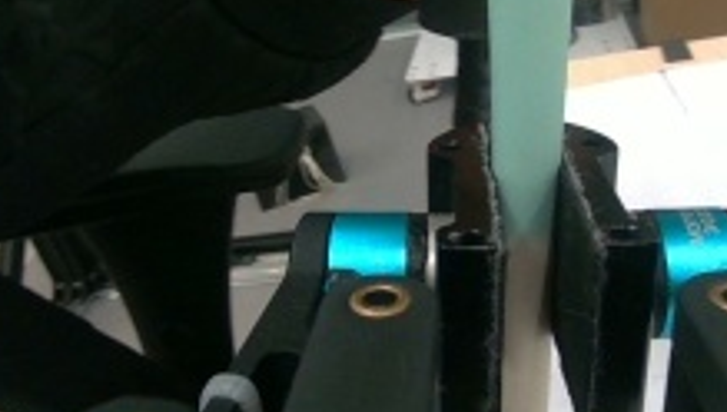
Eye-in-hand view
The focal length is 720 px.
1. Camera-to-point at (317,360) range?
2.5 inches.
2. Find the depth of the point at (682,137).
16.0 inches.
3. Which one's further back, the point at (579,111) or the point at (519,187)?
The point at (579,111).
4. The point at (519,217) is how far from the camera?
3.9 inches.
5. If you measured straight from the point at (64,68) to the point at (317,360) with a ruler, what would you get?
10.6 inches.
